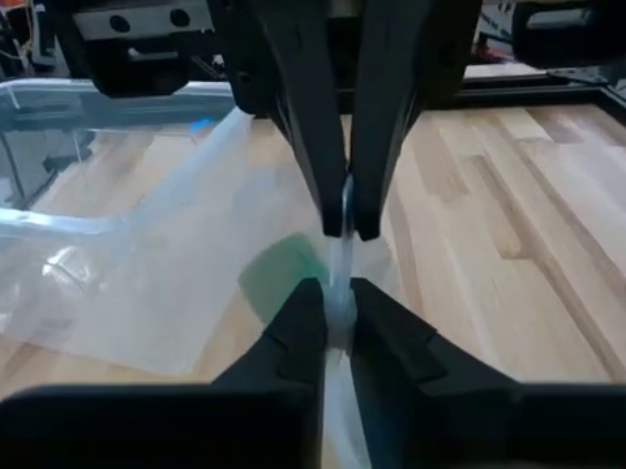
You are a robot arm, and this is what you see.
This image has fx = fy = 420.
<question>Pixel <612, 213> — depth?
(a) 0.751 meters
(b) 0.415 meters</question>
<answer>b</answer>
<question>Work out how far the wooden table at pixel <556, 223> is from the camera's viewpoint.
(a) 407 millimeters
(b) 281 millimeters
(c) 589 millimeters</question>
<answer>a</answer>
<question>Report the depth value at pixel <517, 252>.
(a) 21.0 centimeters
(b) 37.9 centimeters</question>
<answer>b</answer>
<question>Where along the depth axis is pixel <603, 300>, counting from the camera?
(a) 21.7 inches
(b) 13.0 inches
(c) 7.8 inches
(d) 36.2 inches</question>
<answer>b</answer>
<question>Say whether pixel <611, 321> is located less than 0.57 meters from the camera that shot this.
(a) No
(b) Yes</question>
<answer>b</answer>
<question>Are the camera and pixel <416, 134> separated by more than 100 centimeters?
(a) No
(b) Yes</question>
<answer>a</answer>
